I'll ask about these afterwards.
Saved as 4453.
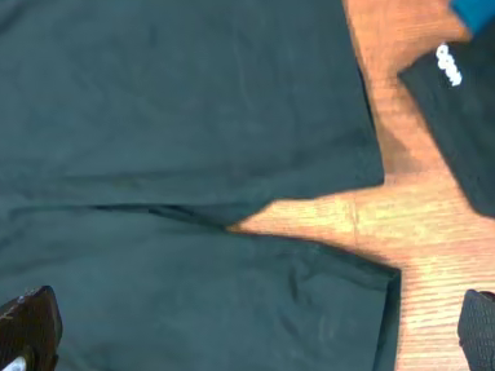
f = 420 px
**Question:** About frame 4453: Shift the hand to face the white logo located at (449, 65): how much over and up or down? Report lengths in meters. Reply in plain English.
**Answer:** The move is 0.122 m right and 0.008 m up.

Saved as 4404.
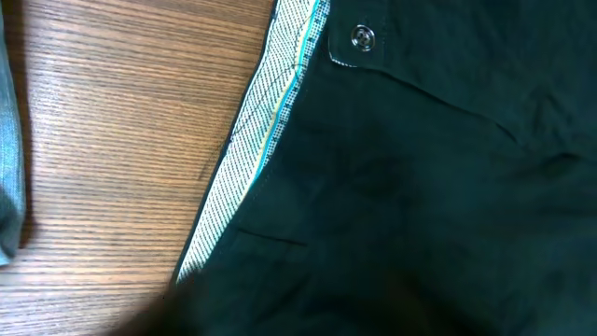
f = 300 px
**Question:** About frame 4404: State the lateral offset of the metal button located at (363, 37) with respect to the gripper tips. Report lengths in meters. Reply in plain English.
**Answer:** Probably 0.037 m right.

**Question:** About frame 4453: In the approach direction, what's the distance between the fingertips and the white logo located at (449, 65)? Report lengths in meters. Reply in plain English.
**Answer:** Approximately 0.215 m.

